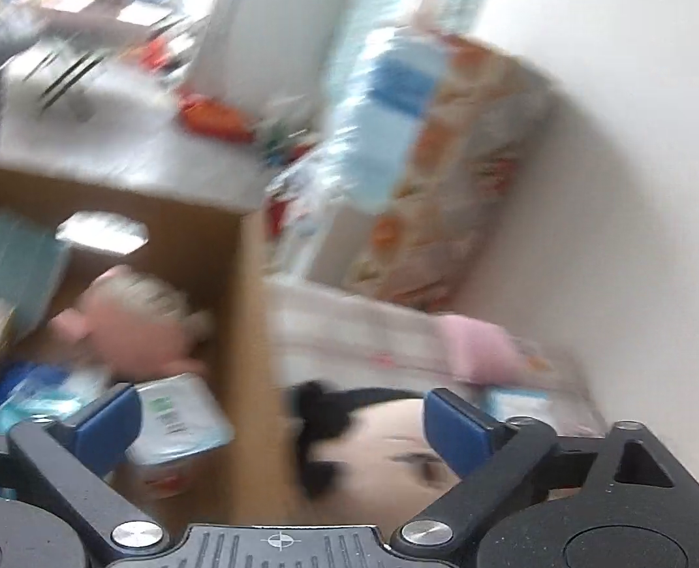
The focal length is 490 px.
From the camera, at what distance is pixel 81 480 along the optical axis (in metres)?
0.07

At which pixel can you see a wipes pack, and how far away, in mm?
[177, 422], 270 mm

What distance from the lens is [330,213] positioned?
1.10m

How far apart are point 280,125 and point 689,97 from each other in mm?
1961

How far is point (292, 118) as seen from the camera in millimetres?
2260

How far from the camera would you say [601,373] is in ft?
2.08

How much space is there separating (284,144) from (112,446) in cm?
225.1

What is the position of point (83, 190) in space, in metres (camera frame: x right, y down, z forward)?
(-0.238, -0.086, 0.393)

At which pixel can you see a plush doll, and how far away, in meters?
[380,435], 0.271 meters

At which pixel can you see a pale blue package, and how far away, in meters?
(0, 258), 0.326 meters

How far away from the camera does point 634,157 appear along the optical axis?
645mm

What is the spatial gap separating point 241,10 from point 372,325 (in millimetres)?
2214

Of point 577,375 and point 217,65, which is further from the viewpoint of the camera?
point 217,65

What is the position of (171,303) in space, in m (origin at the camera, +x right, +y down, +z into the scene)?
(-0.134, 0.015, 0.356)

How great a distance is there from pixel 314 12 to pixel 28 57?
169.3 cm

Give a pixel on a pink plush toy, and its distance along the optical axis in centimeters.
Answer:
(130, 323), 33.1 centimeters

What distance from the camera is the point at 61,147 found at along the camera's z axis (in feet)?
5.03

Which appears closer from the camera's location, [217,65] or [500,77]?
[500,77]

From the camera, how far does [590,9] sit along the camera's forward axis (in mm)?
754

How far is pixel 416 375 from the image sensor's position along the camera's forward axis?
1.672ft

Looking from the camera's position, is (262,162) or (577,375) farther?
(262,162)
